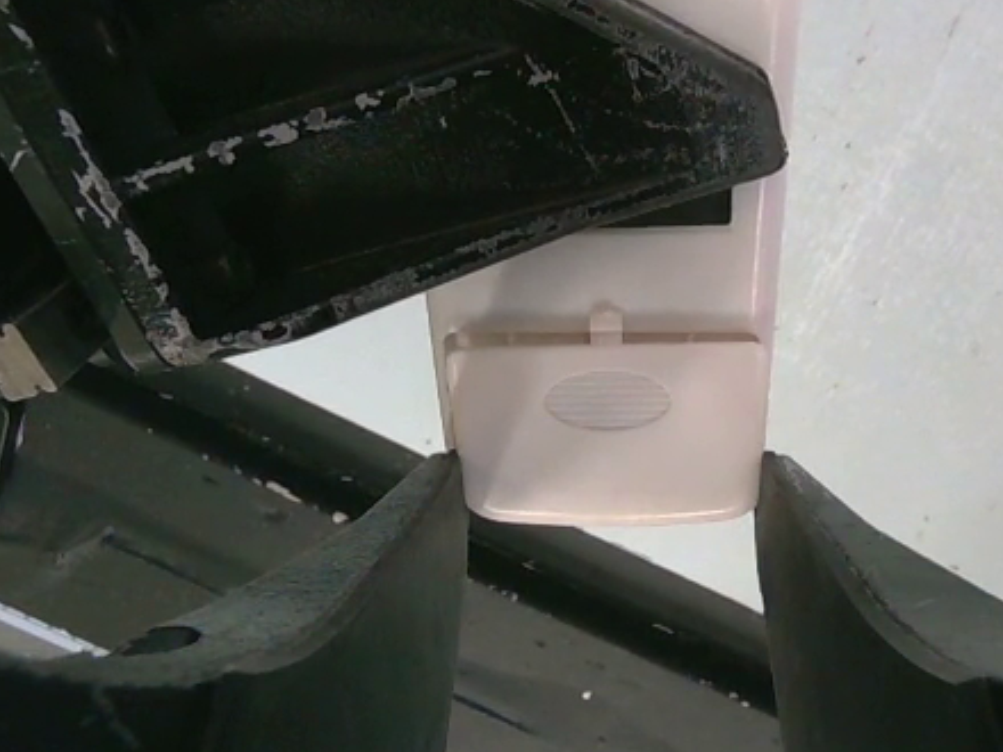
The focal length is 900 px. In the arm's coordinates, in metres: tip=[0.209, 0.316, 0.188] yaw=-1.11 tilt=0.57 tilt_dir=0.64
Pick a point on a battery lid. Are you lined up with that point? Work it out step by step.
Battery lid: pixel (605, 422)
Spot straight below the gripper: (613, 469)
Offset right in the picture ≈ -0.001 m
Offset up in the picture ≈ 0.012 m
Picture right, in the arm's axes = (cos(yaw), sin(yaw)) = (cos(-1.11), sin(-1.11)) = (0.445, -0.896)
Picture up, in the arm's axes = (-sin(yaw), cos(yaw)) = (0.896, 0.445)
Move = offset right × picture right + offset up × picture up = -0.001 × (0.445, -0.896) + 0.012 × (0.896, 0.445) = (0.010, 0.006) m
Target = tip + move = (0.209, 0.316) + (0.010, 0.006) = (0.219, 0.322) m
Length of the move = √(0.010² + 0.006²) = 0.012 m
Lined up (within 0.02 m)? 0.012 < 0.02, so yes
